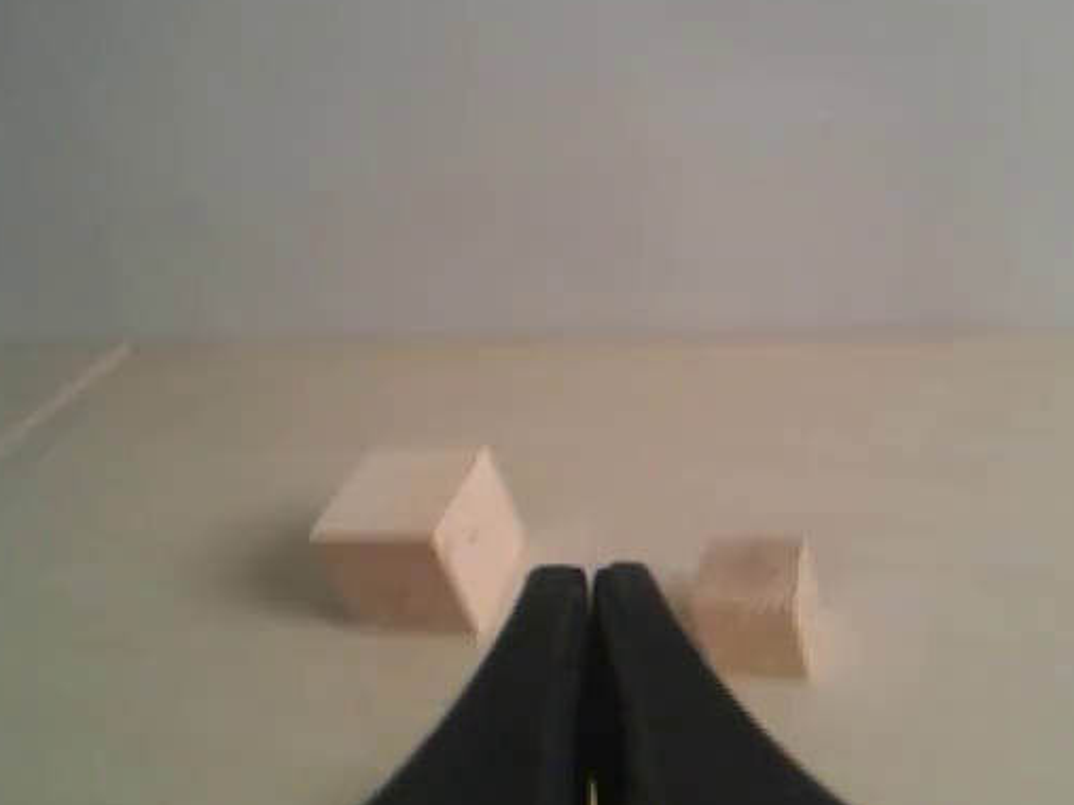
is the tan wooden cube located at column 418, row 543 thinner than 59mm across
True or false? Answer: False
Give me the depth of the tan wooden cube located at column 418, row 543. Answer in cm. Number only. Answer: 53.9
